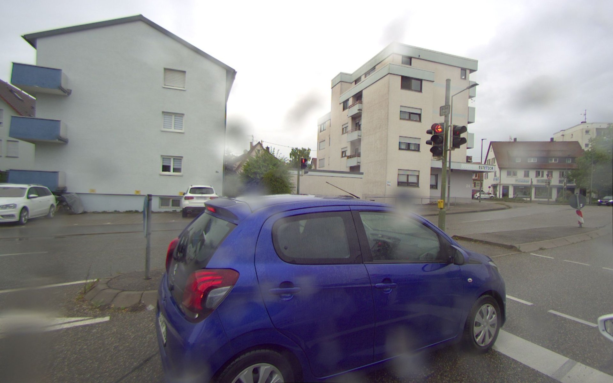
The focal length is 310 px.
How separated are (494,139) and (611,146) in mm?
20649

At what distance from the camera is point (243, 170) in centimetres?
1831

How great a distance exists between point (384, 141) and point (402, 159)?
8.05 ft

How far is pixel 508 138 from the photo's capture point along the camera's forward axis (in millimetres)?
72243

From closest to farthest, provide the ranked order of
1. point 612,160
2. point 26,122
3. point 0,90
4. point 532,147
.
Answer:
point 26,122, point 0,90, point 612,160, point 532,147

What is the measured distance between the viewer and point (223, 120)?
2079 centimetres

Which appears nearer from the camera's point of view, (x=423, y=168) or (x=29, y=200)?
(x=29, y=200)

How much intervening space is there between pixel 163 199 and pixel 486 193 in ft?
222

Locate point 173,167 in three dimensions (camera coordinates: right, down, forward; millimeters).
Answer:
(-9649, -1826, 22368)

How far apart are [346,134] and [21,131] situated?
27.6m

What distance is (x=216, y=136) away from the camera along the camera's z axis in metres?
20.6

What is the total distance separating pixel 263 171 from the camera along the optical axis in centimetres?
1754

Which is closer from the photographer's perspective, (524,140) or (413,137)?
(413,137)

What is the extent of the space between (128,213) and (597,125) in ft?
292

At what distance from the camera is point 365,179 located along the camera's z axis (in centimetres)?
3250

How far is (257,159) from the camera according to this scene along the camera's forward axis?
59.8 ft

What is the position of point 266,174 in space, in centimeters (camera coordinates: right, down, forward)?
(-229, -99, 1680)

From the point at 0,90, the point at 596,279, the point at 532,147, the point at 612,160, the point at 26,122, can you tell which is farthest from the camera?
the point at 532,147

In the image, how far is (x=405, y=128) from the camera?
98.2 ft

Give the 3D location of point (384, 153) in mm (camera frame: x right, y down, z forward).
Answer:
(7035, -3559, 29291)

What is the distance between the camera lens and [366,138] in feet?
107

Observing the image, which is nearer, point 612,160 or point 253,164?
point 253,164

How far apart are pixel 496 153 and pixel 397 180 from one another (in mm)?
52459
